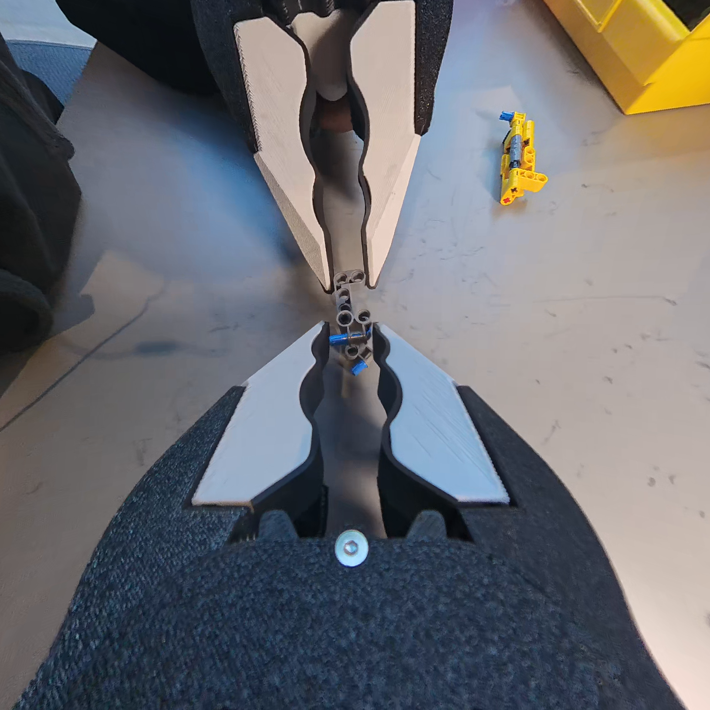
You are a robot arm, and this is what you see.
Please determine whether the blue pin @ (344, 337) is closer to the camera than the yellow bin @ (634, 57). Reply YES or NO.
YES.
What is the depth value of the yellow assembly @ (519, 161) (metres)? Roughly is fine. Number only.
0.20
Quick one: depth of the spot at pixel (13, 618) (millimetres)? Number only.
119
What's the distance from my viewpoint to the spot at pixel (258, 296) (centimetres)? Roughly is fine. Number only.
17
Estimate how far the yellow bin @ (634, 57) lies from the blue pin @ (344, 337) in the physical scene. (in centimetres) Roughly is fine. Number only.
30
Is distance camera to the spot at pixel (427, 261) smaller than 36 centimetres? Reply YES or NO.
YES.
